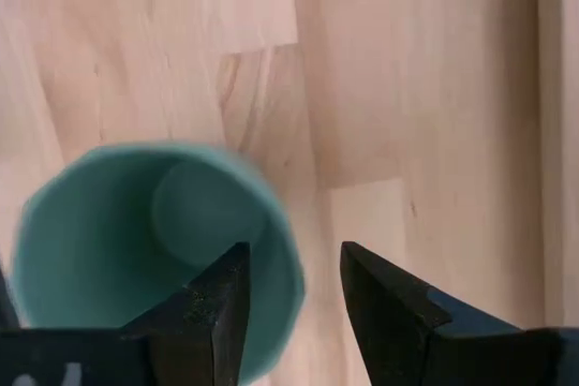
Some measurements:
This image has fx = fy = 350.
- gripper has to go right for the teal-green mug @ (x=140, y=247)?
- no
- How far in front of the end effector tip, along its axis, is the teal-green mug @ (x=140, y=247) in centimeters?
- approximately 6.0 cm
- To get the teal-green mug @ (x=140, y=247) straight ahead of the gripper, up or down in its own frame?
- down
